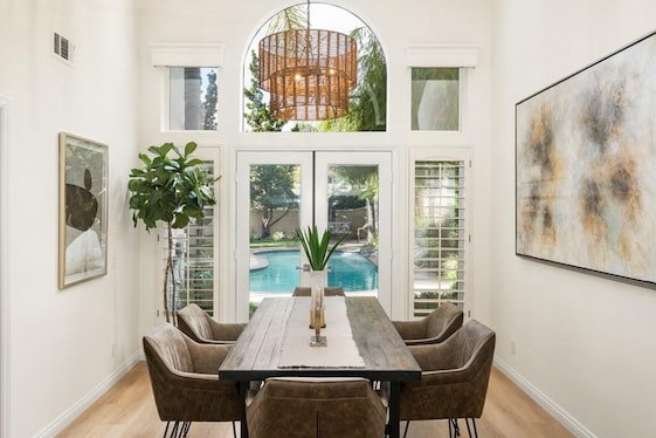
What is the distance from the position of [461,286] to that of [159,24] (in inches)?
155

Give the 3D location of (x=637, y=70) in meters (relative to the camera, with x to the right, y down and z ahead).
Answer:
(1.62, -0.77, 2.57)

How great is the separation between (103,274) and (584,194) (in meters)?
3.54

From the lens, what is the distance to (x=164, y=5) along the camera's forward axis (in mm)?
4732

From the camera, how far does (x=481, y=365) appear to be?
7.98ft

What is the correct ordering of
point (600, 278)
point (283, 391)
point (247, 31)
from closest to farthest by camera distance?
point (283, 391) < point (600, 278) < point (247, 31)

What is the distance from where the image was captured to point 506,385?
13.7 feet

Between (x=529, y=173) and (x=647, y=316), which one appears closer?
(x=647, y=316)

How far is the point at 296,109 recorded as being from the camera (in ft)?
10.8

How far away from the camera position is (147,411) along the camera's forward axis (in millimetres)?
3550

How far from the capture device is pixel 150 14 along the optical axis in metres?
4.73

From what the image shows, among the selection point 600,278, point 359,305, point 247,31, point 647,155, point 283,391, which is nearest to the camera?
point 283,391

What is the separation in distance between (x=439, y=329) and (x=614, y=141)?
1567 millimetres

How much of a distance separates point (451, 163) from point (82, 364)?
3.66 metres

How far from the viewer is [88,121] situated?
11.9 ft

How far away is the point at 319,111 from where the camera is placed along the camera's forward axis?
10.9ft

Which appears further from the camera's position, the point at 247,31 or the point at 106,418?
the point at 247,31

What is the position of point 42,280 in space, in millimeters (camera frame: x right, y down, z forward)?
(-1784, 383, 3021)

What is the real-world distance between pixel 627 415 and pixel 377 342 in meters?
1.44

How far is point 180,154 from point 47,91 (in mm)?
1610

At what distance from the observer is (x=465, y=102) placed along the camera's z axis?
4898 mm

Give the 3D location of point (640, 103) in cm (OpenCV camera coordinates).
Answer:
(161, -60, 255)

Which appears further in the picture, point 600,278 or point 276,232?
point 276,232
